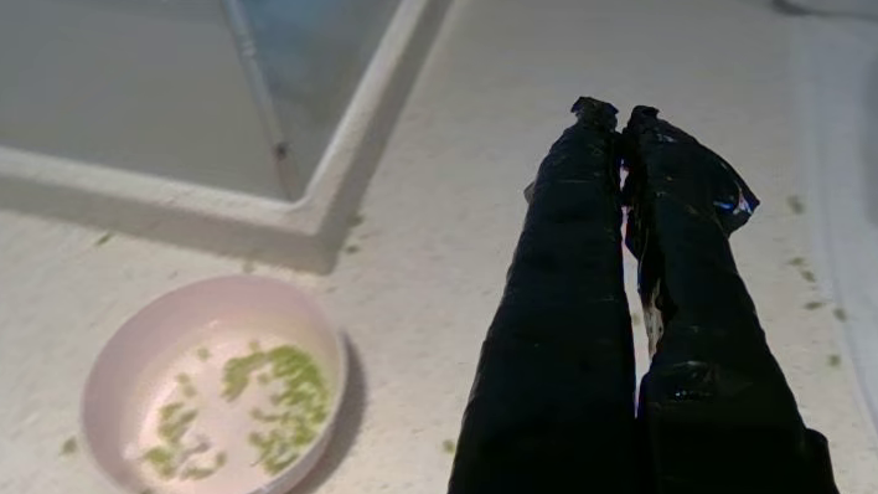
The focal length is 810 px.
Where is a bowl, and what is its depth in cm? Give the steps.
Pixel: (139, 354)
Opposite edges: (106, 342), (331, 443)
Size in pixels = √((331 − 106)² + (443 − 342)²) = 247 px
Real size ≈ 12.1 cm
Distance = focal length × real size ÷ size in pixels = 810 × 12.1 ÷ 247 = 39.7 cm
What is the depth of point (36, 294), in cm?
45.0
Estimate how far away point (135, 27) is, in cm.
36.0
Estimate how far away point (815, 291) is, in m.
0.468
